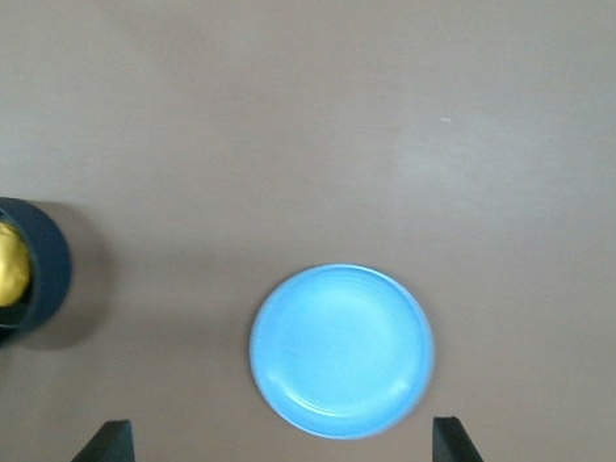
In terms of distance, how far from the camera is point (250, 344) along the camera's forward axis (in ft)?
1.855

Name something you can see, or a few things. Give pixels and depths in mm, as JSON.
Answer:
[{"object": "blue plate", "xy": [343, 349], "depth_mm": 572}]

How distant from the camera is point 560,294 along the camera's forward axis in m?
0.565

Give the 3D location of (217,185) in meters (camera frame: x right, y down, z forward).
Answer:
(-0.102, -0.051, 0.577)

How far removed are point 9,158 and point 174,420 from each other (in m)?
0.357

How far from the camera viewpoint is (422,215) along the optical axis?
56.7 cm

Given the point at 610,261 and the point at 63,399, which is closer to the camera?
the point at 610,261

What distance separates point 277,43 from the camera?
1.856 ft

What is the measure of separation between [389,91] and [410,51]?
1.90 inches

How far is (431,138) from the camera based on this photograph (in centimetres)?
56.3

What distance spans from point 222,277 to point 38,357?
0.239 metres

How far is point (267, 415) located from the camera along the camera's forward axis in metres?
0.587

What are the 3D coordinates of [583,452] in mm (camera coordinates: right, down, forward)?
(320, 257, 572)

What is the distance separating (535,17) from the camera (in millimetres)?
551

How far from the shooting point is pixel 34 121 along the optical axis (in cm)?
58.2

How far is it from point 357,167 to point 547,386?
332 millimetres

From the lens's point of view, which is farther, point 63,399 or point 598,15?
point 63,399
